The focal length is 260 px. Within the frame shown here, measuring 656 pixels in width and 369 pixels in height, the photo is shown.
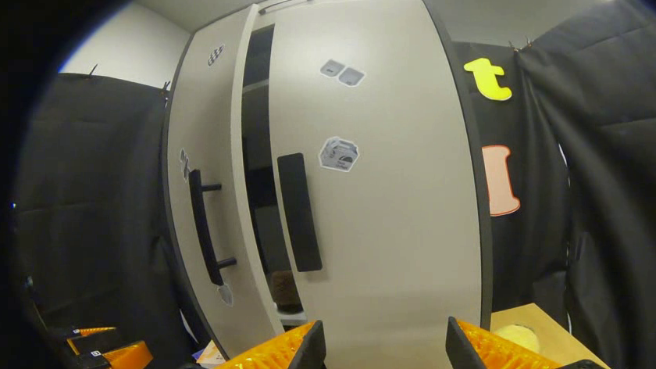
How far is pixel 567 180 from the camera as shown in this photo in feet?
2.209

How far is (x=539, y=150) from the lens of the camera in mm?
786

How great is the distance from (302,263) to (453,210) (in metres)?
0.193

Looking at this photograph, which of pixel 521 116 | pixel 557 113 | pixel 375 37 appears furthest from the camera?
pixel 521 116

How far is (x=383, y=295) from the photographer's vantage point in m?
0.274

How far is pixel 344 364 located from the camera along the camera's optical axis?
279 millimetres

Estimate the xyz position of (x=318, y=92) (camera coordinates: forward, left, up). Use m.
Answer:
(0.300, 0.017, 0.132)

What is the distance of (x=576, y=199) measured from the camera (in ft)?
2.057

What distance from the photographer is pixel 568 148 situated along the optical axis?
2.112ft

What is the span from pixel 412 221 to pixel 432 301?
124mm

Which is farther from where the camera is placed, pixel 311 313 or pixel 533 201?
pixel 533 201

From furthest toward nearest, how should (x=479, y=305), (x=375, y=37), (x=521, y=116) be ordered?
(x=521, y=116), (x=375, y=37), (x=479, y=305)

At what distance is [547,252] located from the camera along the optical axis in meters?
0.679

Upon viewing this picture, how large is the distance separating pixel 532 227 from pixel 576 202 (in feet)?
0.805

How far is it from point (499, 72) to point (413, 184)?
109.9 centimetres

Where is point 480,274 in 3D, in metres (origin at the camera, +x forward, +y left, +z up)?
(0.255, -0.193, -0.128)

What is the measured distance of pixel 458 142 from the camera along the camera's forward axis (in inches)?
10.78

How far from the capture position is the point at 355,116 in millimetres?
292

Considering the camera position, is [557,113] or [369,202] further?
[557,113]

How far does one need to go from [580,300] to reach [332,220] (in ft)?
3.394

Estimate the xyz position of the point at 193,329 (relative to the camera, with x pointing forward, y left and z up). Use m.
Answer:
(0.670, 0.536, -0.547)

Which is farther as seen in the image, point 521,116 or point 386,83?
point 521,116

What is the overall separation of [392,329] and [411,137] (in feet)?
0.932
